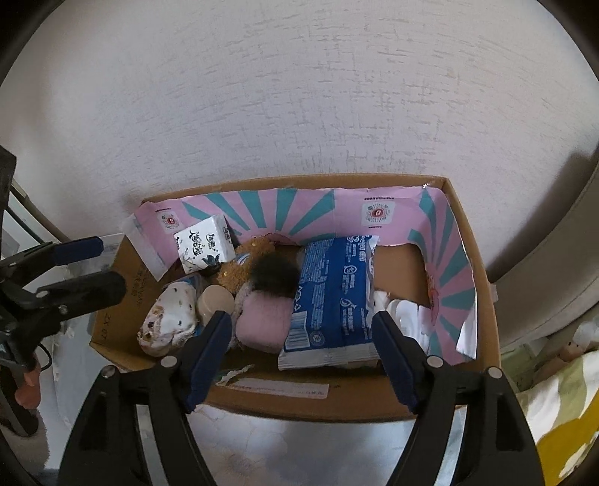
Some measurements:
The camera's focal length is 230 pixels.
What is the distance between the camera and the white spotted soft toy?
16.1 cm from the camera.
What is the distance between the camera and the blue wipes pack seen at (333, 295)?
16.7 cm from the camera.
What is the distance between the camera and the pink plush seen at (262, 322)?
18.1 cm from the camera.
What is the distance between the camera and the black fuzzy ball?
20.1 cm from the camera.
